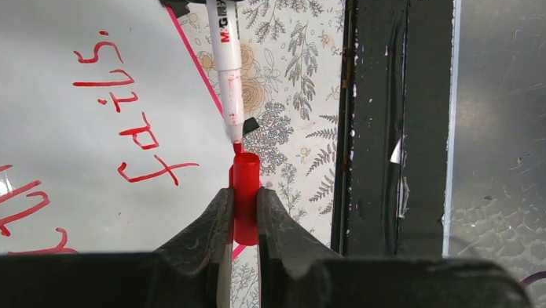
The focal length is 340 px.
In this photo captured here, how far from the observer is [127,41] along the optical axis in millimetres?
273

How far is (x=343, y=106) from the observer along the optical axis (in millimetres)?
390

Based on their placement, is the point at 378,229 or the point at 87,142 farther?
the point at 378,229

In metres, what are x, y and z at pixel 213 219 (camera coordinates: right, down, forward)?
(-0.018, 0.020, 0.101)

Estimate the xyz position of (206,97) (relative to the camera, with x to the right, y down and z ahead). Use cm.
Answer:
(-6.6, -5.5, 32.7)

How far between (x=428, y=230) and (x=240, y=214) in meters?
0.34

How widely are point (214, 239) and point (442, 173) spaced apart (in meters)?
0.39

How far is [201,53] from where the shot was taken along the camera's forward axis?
35.9 centimetres

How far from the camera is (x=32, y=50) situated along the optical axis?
21.2cm

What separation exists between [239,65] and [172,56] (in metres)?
0.21

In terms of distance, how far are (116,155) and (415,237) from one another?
1.130ft

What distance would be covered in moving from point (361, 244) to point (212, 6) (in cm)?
34.9

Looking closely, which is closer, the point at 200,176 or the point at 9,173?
the point at 9,173

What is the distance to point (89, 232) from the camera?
20.5 cm

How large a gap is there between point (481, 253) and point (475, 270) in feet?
1.54

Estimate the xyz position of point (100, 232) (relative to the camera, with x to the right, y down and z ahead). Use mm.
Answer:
(-111, 51, 211)

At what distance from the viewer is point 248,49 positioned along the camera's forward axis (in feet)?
1.21

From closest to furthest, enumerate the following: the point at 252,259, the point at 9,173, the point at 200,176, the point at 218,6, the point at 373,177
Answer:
1. the point at 218,6
2. the point at 9,173
3. the point at 200,176
4. the point at 252,259
5. the point at 373,177

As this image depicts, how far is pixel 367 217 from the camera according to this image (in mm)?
399

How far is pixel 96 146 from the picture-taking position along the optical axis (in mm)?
226

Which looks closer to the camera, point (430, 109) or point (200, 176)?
point (200, 176)

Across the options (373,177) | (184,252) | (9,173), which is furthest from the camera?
(373,177)

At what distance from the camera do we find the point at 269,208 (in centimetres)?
11.3
